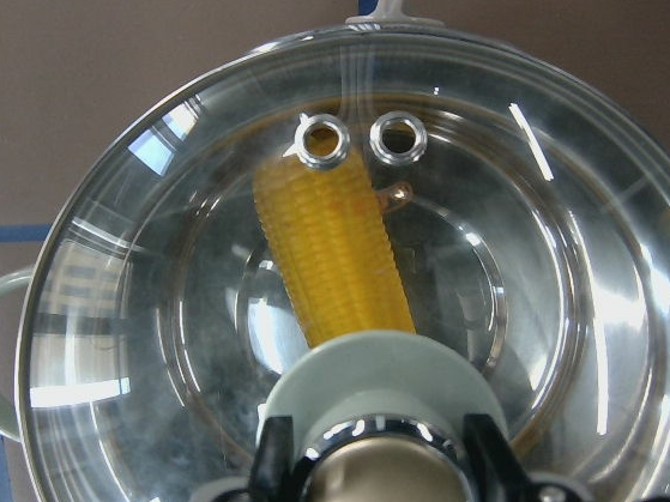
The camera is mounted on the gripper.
> Does the camera see the corn at (333,253) from a shorter distance than the point at (19,2)?
yes
> What's the depth to the point at (246,176)? Reply in plain English.
The point at (246,176) has a depth from the camera of 22.0 centimetres.
> By how much does the camera's distance to the point at (198,32) exceed its distance to the point at (332,333)? Reply in plain English.
The point at (198,32) sits deeper in the scene than the point at (332,333), by 7.1 centimetres.
> how far away is the corn at (333,253) from the point at (623,455)
Reply in plain English.
distance from the point at (623,455) to the corn at (333,253) is roughly 13.3 centimetres
> I'd like the distance from the camera to the point at (623,455). Reply in plain English.
The scene depth at the point at (623,455) is 20.8 centimetres.
> Can you measure the point at (495,349) to the point at (198,32)? Reply in plain English.
The vector from the point at (495,349) to the point at (198,32) has a length of 22.9 centimetres.
> How far off is the point at (575,367) from whoever took this picture? Reply in plain English.
The point at (575,367) has a depth from the camera of 25.9 centimetres.
> depth of the point at (495,349)
Reply in plain English.
The distance from the camera to the point at (495,349) is 28.1 centimetres.
